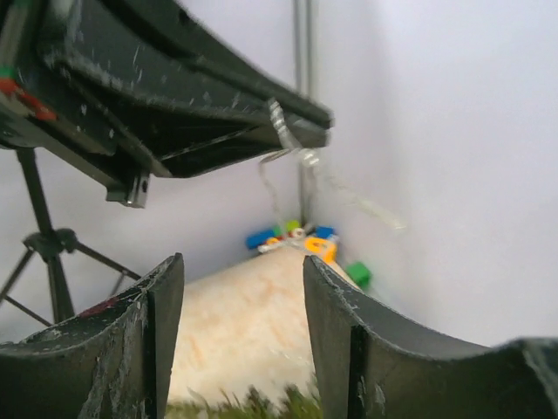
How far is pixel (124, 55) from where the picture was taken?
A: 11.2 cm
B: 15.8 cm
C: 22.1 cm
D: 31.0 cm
A
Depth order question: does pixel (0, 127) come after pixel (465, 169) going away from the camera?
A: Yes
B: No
B
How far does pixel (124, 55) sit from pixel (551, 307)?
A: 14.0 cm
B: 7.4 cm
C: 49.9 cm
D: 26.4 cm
C
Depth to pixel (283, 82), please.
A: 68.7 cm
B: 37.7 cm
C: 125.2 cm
A
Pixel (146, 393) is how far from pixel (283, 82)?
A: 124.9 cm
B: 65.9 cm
B
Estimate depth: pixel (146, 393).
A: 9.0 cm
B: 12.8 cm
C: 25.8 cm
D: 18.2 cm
A
